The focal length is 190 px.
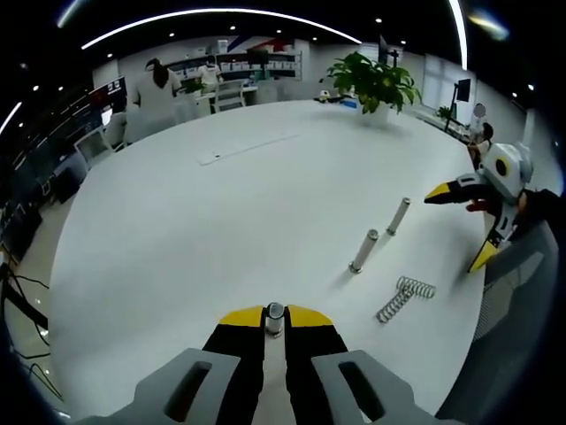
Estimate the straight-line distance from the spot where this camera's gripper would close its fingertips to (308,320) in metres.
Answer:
0.034

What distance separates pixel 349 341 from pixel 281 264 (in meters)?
0.111

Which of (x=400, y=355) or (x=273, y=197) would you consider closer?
(x=400, y=355)

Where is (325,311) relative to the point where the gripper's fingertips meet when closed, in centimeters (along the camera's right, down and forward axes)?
(4.1, 3.1, 4.8)

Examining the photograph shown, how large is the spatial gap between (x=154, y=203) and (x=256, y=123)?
1.633 ft

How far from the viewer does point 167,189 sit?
0.325 m

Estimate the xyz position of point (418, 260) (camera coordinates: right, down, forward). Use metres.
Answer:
(0.187, 0.055, 0.195)

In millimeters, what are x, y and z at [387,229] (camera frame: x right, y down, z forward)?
(156, 15, 237)

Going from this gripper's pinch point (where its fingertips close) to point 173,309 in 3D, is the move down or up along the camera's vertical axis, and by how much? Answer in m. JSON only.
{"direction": "down", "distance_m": 0.037}

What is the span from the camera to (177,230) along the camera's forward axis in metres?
0.243

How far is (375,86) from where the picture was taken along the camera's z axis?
512 mm

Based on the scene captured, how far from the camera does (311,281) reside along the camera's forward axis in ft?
0.617

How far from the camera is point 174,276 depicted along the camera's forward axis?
18.9 cm

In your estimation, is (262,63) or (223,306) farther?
(262,63)

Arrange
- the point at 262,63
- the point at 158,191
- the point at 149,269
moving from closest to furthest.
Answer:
the point at 149,269 → the point at 158,191 → the point at 262,63

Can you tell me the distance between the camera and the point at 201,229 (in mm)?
244

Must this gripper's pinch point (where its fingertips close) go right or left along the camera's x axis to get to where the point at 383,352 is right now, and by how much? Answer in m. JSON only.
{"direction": "right", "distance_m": 0.095}

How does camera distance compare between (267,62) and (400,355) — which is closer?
(400,355)

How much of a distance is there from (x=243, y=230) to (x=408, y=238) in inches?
9.23

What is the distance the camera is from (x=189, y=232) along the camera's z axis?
24.0cm

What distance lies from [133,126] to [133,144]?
0.768 feet

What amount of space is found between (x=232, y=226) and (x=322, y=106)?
3.442 ft

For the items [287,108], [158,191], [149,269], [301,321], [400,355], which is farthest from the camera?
[287,108]

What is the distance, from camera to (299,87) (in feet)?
5.387

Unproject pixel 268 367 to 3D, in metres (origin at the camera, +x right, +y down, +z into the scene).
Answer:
(-0.009, 0.127, 0.124)

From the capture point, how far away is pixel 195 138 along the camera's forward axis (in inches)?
21.59

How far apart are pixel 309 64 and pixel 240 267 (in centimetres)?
696.6
